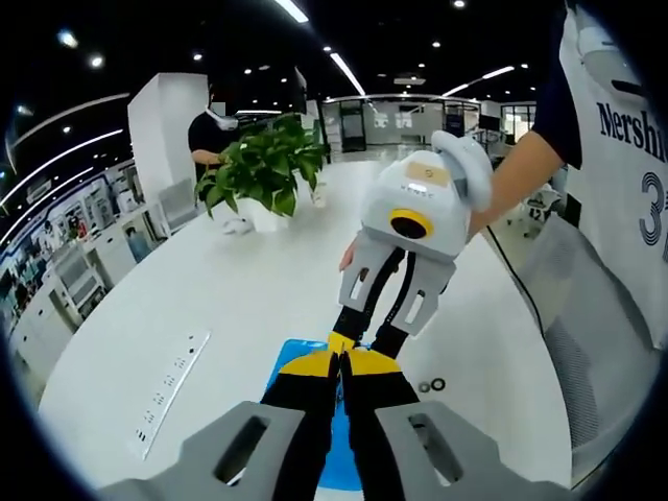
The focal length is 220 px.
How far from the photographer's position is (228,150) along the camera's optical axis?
0.573 meters

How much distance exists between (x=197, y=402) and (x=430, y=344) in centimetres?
35.0

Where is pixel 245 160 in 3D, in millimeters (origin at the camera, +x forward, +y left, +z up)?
(504, 239, 237)

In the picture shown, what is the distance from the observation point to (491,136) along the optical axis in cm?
368.5

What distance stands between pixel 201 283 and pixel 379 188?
0.510m

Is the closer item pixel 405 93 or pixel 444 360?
pixel 444 360

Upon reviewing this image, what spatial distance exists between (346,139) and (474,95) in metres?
4.041

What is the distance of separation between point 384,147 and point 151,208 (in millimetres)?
5606

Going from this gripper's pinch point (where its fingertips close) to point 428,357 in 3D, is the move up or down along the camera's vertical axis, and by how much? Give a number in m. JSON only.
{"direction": "down", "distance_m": 0.088}

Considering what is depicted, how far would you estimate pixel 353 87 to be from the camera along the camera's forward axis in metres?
4.642

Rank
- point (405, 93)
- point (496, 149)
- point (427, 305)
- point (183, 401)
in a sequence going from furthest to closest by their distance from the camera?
point (405, 93) > point (496, 149) > point (183, 401) > point (427, 305)

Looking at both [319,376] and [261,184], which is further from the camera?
[261,184]

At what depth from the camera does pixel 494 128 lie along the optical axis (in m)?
3.442

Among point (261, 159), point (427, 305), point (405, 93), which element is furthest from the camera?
point (405, 93)

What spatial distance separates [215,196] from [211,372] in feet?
1.340

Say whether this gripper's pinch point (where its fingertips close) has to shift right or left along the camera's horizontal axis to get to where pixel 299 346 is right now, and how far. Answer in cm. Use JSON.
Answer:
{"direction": "left", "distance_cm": 5.1}

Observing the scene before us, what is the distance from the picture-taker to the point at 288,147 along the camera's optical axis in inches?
19.80

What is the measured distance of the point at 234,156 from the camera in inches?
20.56

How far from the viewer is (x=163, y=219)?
1733 millimetres

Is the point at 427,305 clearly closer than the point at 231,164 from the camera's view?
Yes

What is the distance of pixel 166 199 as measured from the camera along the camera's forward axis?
174.4 centimetres

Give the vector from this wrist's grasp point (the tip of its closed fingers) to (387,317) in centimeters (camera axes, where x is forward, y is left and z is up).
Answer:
(4.5, -3.5, 0.7)

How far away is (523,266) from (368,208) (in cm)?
210.8

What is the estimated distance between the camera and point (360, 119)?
5.293 m

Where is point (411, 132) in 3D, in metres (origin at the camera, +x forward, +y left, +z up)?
(5.169, -2.041, 3.267)

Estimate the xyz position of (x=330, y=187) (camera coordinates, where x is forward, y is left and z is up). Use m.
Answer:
(1.040, 0.034, 0.310)

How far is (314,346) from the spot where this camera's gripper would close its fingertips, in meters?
0.149
